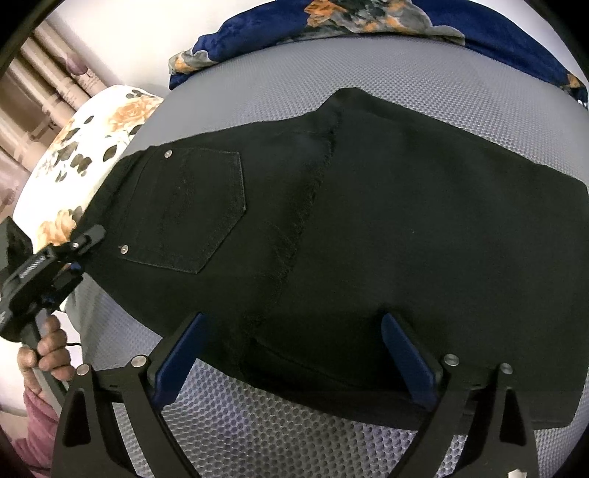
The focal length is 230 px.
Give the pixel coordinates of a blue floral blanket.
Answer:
(331, 22)

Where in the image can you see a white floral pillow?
(84, 147)

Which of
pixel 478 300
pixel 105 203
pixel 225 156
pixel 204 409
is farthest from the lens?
pixel 105 203

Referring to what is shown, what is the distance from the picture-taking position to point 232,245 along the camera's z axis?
0.147 meters

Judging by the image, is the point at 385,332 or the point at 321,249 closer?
the point at 385,332

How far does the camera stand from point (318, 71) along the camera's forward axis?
23.4 centimetres

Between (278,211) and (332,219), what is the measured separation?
3.5cm

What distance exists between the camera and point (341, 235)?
5.09 inches

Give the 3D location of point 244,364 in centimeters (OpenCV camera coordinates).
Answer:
(-2.8, 6.7, 11.9)

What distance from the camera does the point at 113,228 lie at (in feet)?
0.638

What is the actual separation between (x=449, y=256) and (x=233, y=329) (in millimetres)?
132

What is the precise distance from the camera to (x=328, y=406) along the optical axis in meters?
0.102

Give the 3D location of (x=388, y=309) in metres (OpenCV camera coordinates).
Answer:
(0.049, 0.031, 0.108)

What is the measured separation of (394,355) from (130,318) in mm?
251

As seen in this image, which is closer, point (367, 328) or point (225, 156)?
point (367, 328)

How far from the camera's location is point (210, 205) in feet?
0.540

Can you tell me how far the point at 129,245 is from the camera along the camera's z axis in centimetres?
17.8

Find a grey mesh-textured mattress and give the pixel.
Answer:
(257, 95)

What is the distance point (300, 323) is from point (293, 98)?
23.9 centimetres

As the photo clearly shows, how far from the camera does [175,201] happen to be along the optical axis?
0.178 m
